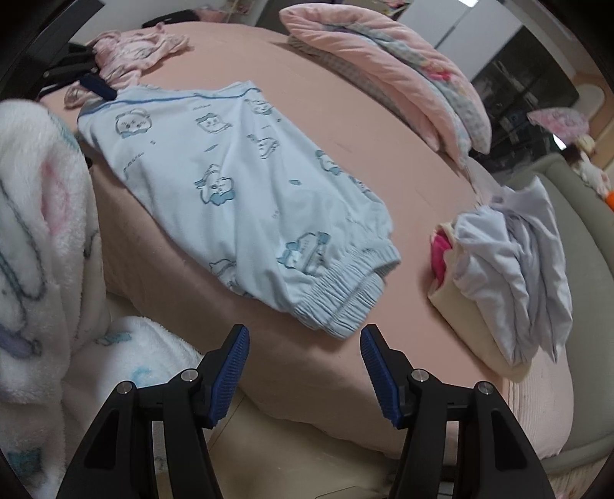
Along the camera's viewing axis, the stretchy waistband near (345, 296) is 15.6 centimeters out.
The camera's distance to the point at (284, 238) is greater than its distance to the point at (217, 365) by 8.2 centimeters.
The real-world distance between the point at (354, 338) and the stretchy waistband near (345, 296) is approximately 4.7 centimeters.
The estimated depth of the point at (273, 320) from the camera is 16.5 centimeters.
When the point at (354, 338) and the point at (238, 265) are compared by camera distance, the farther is the point at (354, 338).
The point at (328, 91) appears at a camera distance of 49.4 centimeters.
